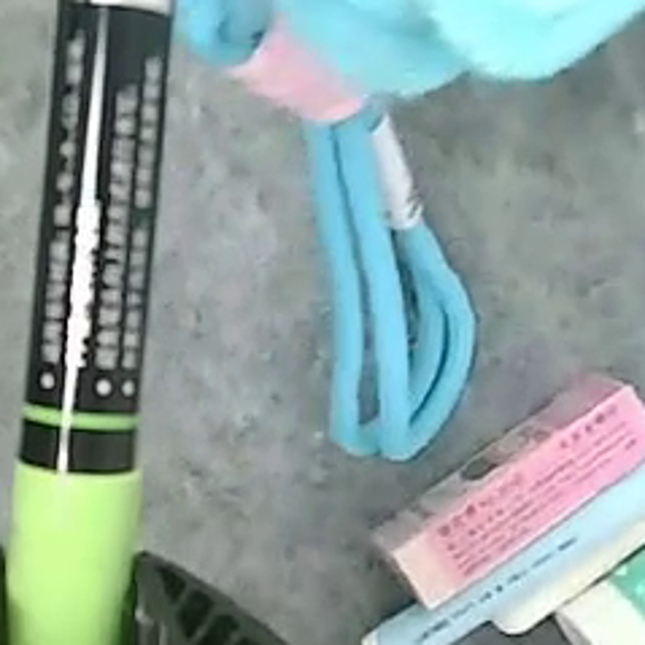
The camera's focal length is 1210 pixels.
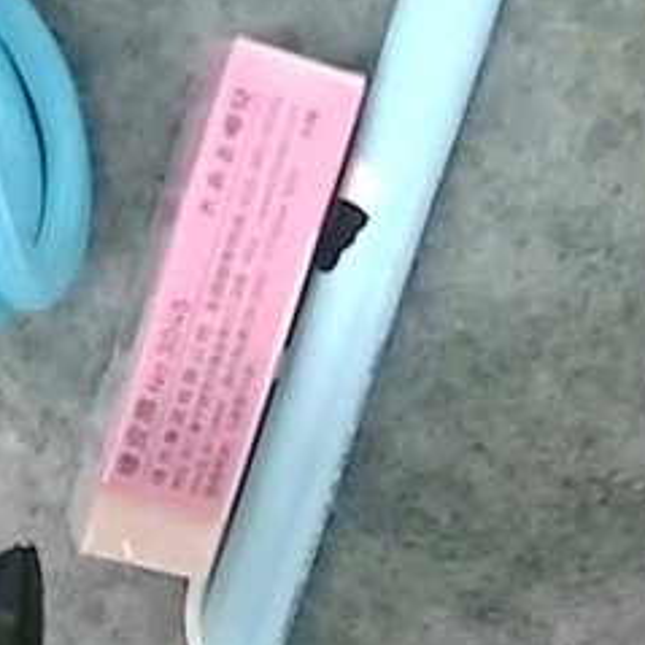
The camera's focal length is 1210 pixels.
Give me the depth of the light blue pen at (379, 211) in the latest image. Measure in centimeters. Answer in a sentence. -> The light blue pen at (379, 211) in the latest image is at a depth of 13.8 centimeters.
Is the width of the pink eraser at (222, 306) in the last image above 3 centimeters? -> nope
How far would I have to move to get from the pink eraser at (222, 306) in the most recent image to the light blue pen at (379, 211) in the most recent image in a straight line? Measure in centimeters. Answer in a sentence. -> Going straight from the pink eraser at (222, 306) in the most recent image to the light blue pen at (379, 211) in the most recent image covers 2.1 centimeters.
